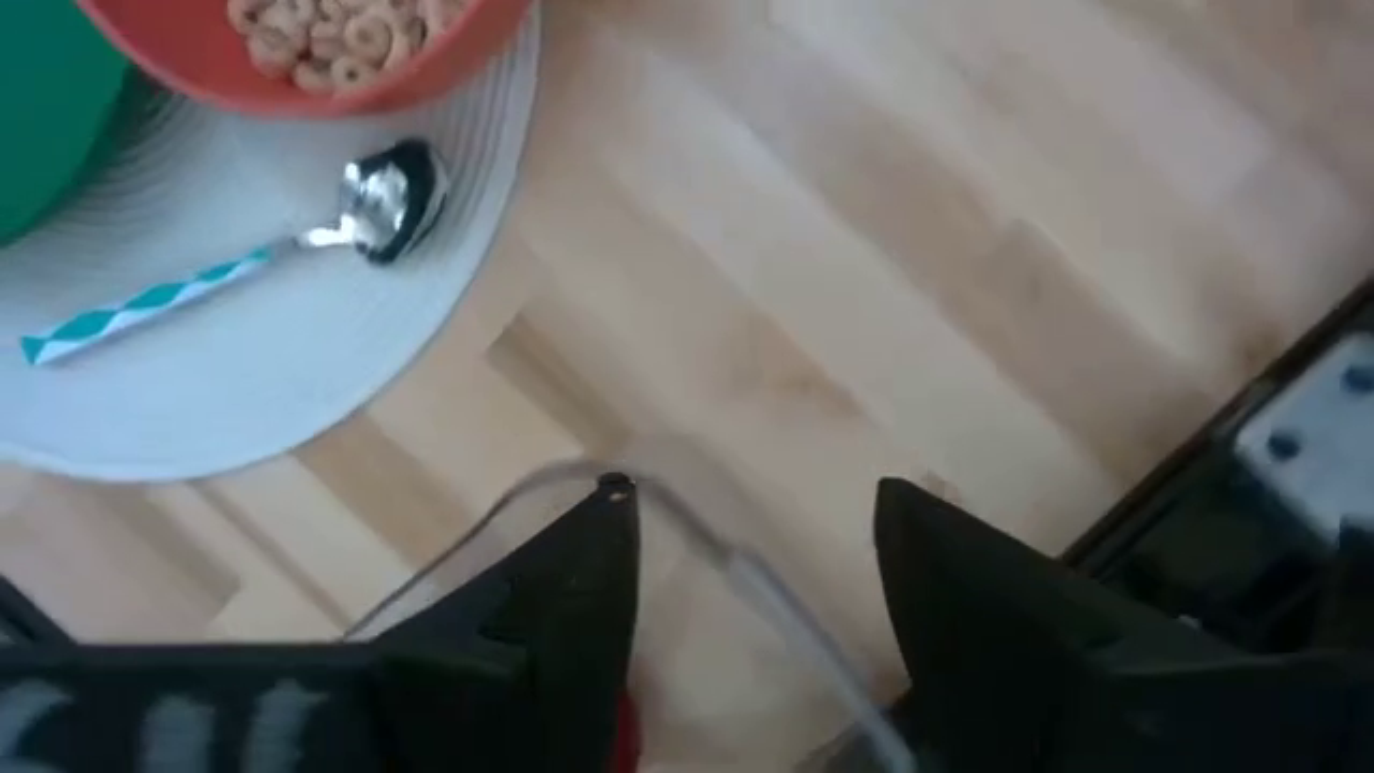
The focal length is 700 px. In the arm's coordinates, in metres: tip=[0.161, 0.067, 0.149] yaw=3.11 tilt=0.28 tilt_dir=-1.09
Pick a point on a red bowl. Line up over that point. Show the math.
Red bowl: at (174, 35)
Where the gripper would land: (777, 390)
Gap right in the image ≈ -0.188 m
Gap up in the image ≈ 0.117 m
Image right, in the arm's axes = (cos(yaw), sin(yaw)) = (cos(3.11), sin(3.11)) = (-1.000, 0.032)
Image up, in the arm's axes = (-sin(yaw), cos(yaw)) = (-0.032, -1.000)
Move = gap right · image right + gap up · image up = -0.188 · (-1.000, 0.032) + 0.117 · (-0.032, -1.000) = (0.184, -0.123) m
New position = tip + move = (0.161, 0.067) + (0.184, -0.123) = (0.345, -0.056) m
Distance to move = √(0.184² + (-0.123)²) = 0.221 m
Lined up already (within 0.02 m)? 0.221 ≥ 0.02, so no
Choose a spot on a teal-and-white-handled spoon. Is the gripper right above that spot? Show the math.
Teal-and-white-handled spoon: at (393, 190)
Where the gripper would land: (777, 390)
Gap right in the image ≈ -0.150 m
Gap up in the image ≈ 0.077 m
Image right, in the arm's axes = (cos(yaw), sin(yaw)) = (cos(3.11), sin(3.11)) = (-1.000, 0.032)
Image up, in the arm's axes = (-sin(yaw), cos(yaw)) = (-0.032, -1.000)
Move = gap right · image right + gap up · image up = -0.150 · (-1.000, 0.032) + 0.077 · (-0.032, -1.000) = (0.148, -0.082) m
New position = tip + move = (0.161, 0.067) + (0.148, -0.082) = (0.309, -0.015) m
Distance to move = √(0.148² + (-0.082)²) = 0.169 m
Lined up (within 0.02 m)? 0.169 ≥ 0.02, so no
